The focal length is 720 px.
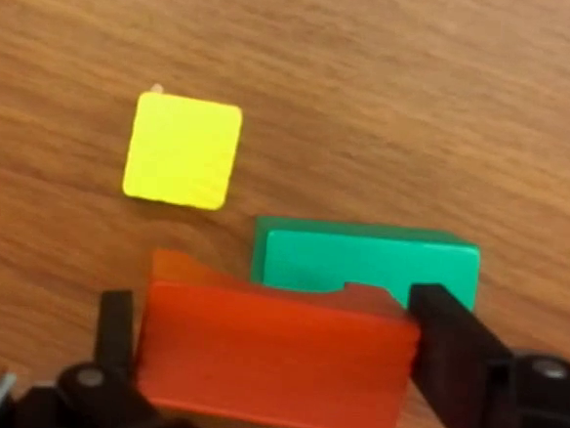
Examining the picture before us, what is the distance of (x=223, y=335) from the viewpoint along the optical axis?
0.16 metres

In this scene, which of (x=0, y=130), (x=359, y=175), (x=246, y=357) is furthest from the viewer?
(x=359, y=175)

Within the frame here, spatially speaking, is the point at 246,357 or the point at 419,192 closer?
the point at 246,357

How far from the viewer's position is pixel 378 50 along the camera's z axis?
0.23 meters

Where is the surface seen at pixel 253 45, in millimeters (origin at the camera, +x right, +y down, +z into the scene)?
(-10, -53, 229)

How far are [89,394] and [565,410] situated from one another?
0.07 m

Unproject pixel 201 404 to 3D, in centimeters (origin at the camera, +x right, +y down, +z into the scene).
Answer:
(-1.9, 4.3, 15.9)

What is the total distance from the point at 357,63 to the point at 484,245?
0.07m

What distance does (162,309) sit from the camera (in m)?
0.15

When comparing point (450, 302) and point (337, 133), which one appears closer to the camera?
point (450, 302)

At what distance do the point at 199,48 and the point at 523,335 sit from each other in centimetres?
14.1

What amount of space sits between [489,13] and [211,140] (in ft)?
0.33

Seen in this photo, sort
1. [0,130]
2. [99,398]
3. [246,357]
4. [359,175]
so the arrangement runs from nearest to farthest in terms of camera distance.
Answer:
[99,398]
[246,357]
[0,130]
[359,175]

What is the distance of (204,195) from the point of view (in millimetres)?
201

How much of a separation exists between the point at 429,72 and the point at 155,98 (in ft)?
0.30

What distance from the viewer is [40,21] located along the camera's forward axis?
217mm

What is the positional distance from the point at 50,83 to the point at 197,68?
47mm

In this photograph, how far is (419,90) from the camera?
238 mm

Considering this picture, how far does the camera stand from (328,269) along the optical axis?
0.20 metres

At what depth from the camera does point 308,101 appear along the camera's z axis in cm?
23.3

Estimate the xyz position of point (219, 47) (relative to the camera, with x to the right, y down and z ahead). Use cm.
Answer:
(-2.1, -5.2, 22.7)

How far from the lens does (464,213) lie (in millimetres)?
245

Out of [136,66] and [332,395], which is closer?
[332,395]
